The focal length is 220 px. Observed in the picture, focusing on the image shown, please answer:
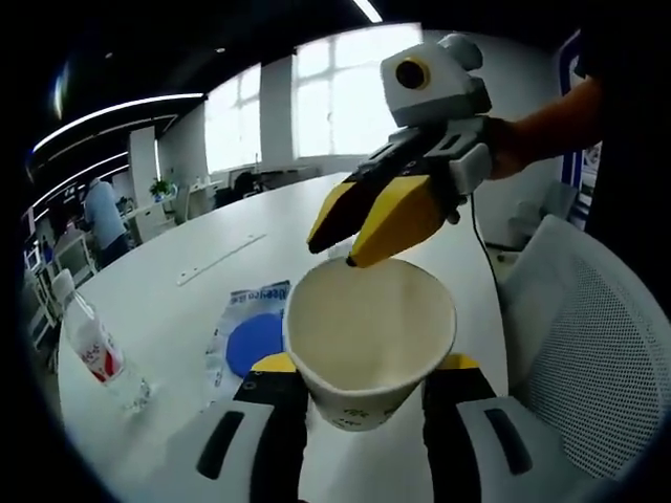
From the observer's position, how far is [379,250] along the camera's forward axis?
10.3 cm

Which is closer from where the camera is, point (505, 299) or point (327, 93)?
point (505, 299)

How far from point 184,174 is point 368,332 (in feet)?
19.461

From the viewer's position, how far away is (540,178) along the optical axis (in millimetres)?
1494

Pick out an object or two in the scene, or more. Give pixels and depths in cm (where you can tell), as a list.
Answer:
- white paper cup (369, 341): 11.2 cm
- water bottle (95, 355)
- white table (168, 314)
- blue disc (252, 335): 24.1 cm

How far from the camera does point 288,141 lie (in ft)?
8.682

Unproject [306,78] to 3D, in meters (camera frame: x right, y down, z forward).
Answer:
(-0.659, -2.377, 2.159)

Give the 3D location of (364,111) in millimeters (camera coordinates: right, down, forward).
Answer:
(88, -1675, 2140)

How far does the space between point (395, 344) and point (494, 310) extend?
10.25 inches

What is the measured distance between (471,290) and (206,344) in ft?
1.347

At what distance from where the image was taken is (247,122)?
279.3 cm

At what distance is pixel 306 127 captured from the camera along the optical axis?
2509mm

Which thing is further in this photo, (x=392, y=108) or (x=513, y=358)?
(x=513, y=358)

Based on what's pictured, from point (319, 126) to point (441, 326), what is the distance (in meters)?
2.947

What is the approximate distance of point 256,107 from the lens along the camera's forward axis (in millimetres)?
2629

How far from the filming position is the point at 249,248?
0.500m

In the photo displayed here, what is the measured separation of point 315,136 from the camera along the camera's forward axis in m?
2.526

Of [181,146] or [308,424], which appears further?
[181,146]
